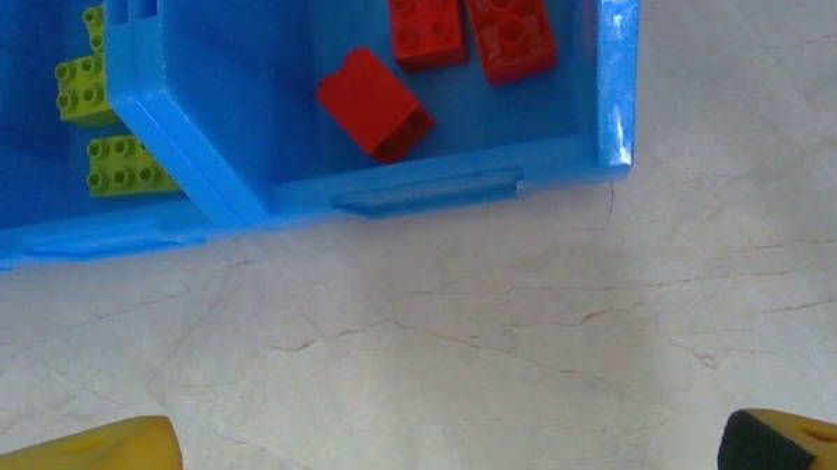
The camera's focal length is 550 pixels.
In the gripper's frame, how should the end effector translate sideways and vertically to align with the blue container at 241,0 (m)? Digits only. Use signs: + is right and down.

-0.083, -0.061

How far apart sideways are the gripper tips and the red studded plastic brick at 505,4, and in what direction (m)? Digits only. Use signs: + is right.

+0.026

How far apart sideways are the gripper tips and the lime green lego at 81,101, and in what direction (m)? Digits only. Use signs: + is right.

-0.191

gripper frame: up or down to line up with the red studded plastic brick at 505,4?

up

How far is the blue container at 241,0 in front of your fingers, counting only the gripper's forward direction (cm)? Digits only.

17.2

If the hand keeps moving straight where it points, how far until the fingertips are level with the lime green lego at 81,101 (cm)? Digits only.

21.8

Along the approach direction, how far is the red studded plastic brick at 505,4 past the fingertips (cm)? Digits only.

19.6

